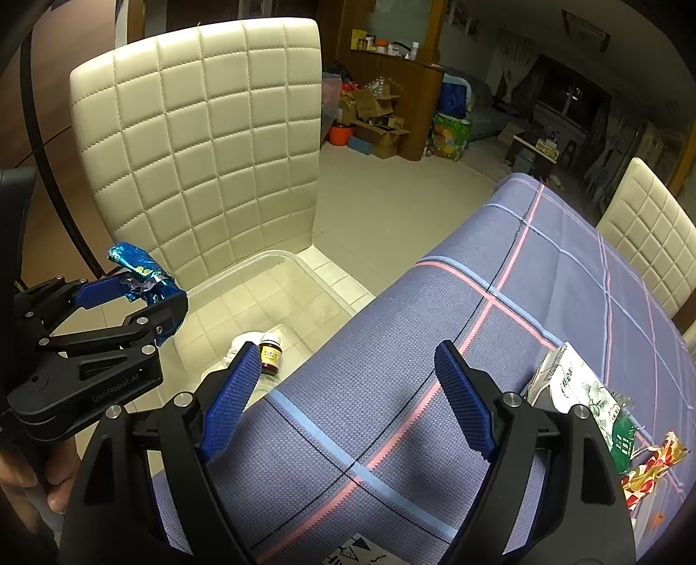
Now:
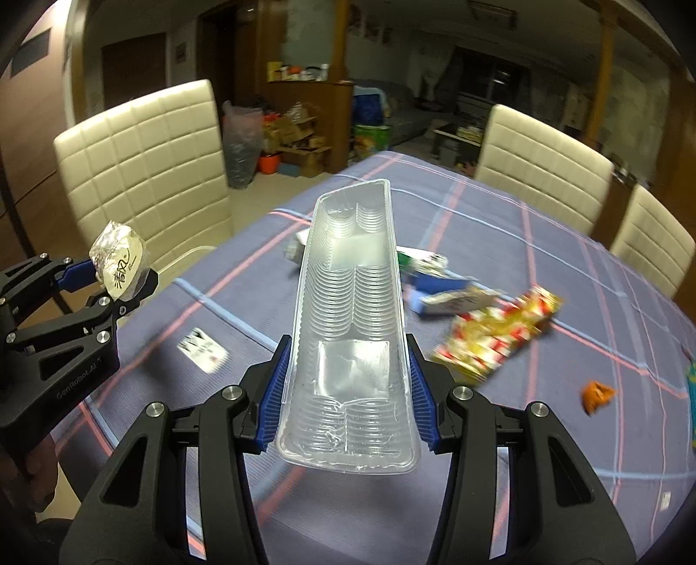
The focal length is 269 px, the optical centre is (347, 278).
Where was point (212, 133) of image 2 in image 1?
[312, 92]
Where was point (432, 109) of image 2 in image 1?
[508, 112]
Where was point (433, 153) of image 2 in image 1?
[508, 159]
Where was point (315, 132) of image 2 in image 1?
[394, 112]
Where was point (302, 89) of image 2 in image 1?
[387, 64]
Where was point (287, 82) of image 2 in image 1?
[372, 53]
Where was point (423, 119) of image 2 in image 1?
[501, 121]
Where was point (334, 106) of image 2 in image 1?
[421, 89]
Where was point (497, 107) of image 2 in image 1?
[635, 160]
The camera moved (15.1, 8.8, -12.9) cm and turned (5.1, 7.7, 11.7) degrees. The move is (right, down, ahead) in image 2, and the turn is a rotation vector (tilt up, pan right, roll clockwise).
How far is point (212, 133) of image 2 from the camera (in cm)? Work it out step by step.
In image 1: (312, 92)
Lens distortion: too large to triangulate
Depth ≈ 49.6 cm
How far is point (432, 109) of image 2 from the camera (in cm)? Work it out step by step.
In image 1: (508, 112)
Lens distortion: too large to triangulate
Depth ≈ 457.6 cm
